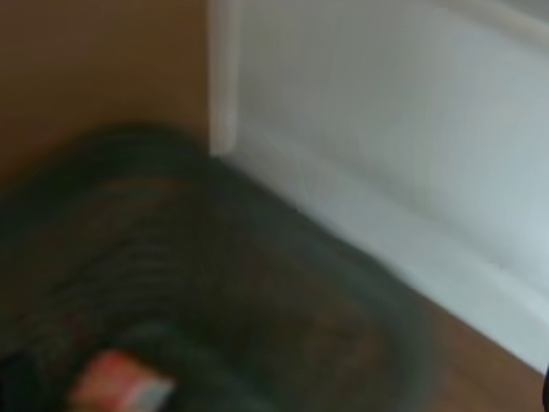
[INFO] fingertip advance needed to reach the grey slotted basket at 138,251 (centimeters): 33.3
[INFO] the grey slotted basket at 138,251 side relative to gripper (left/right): left
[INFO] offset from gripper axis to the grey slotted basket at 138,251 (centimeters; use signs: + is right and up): -14.6, -18.4
